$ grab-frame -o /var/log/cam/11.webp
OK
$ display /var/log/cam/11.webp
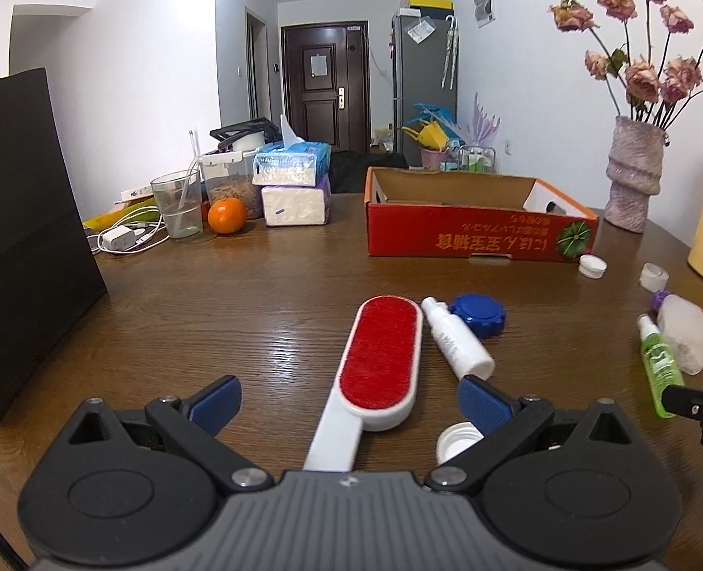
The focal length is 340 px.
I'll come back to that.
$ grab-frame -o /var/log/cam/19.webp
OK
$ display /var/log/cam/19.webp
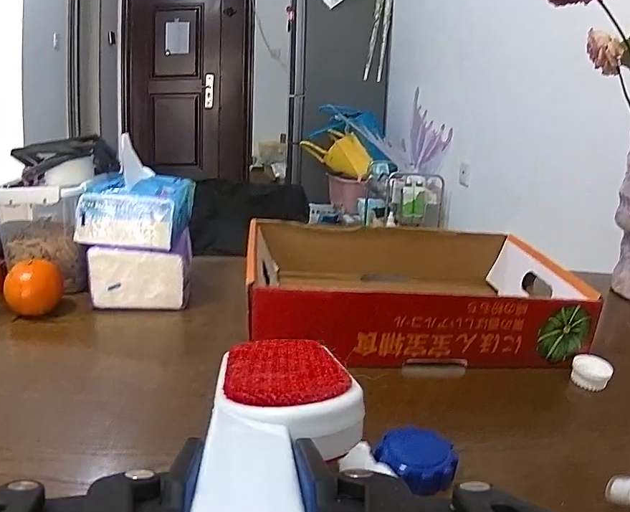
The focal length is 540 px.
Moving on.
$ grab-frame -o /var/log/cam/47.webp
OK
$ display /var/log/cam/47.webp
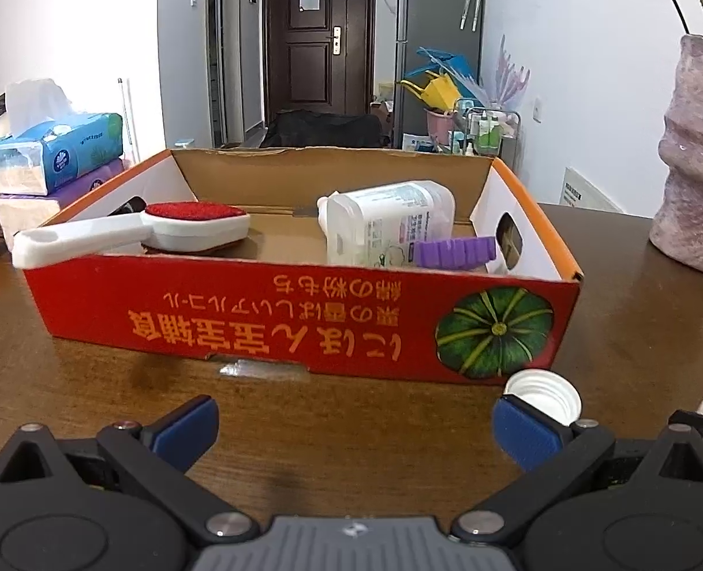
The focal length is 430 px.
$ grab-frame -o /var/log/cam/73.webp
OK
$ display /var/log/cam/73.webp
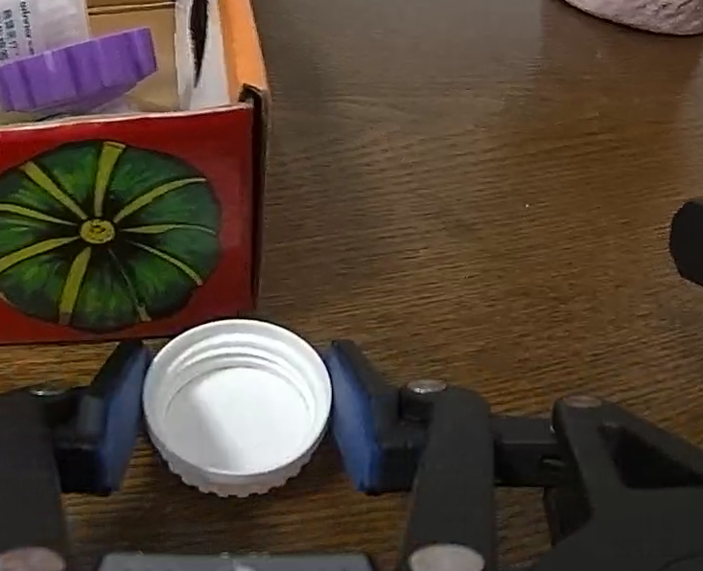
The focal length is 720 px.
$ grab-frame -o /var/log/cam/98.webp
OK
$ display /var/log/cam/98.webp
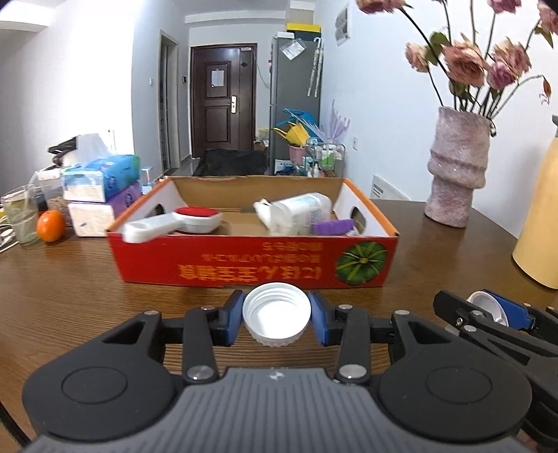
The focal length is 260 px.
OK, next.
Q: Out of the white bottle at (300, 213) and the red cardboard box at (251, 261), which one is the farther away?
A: the white bottle
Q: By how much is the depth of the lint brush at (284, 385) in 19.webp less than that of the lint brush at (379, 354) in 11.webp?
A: 8.2 cm
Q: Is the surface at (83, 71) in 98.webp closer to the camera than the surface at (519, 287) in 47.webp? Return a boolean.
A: false
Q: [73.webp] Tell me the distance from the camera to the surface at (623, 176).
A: 26.1 cm
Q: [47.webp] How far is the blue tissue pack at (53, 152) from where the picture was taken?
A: 31.7 cm
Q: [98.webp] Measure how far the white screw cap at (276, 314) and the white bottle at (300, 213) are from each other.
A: 22.4 cm
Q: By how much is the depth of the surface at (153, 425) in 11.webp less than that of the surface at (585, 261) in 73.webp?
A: 14.7 cm
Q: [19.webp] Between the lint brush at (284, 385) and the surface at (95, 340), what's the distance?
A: 36.4 cm
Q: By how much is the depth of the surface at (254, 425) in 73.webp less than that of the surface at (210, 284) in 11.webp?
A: 24.8 cm
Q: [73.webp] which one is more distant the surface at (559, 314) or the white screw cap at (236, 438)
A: the surface at (559, 314)
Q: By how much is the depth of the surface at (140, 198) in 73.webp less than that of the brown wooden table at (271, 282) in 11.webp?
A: 23.7 cm
